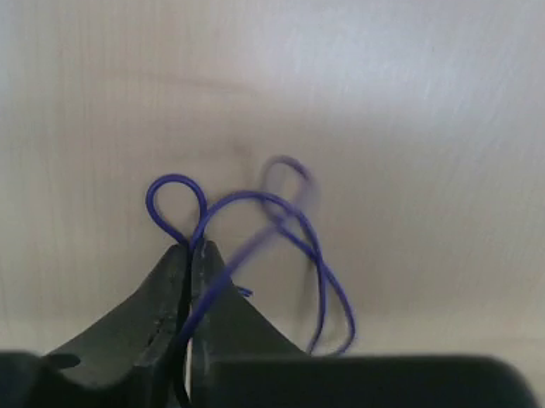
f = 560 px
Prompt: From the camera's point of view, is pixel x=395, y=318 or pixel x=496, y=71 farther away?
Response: pixel x=395, y=318

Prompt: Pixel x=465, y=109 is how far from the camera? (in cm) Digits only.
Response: 14.1

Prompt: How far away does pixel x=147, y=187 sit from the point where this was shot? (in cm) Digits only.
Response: 14.0

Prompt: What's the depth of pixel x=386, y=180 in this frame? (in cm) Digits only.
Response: 14.8

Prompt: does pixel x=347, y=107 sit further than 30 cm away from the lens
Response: no

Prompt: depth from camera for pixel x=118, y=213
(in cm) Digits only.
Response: 14.2

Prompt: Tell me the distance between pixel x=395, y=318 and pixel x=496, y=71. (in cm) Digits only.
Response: 7.7

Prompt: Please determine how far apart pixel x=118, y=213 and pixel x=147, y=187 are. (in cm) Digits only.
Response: 1.1

